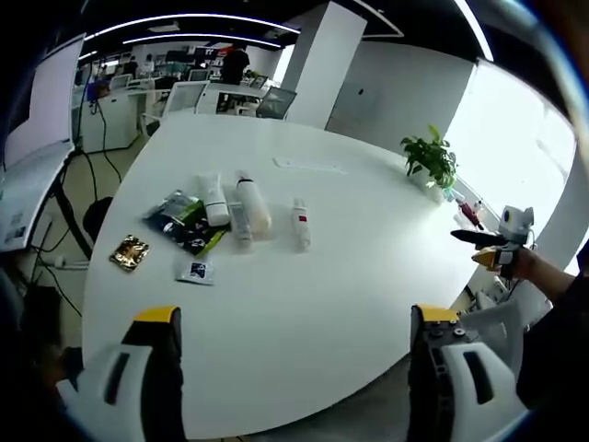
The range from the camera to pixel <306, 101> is 100.8 inches.
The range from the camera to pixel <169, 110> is 46.6 inches.
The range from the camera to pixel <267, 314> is 9.6 inches.
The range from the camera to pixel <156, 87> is 56.0 inches.
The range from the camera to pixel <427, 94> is 72.7 inches.
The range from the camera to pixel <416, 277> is 15.2 inches.
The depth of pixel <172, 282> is 9.0 inches.
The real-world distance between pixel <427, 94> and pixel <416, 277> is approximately 113.4 inches.
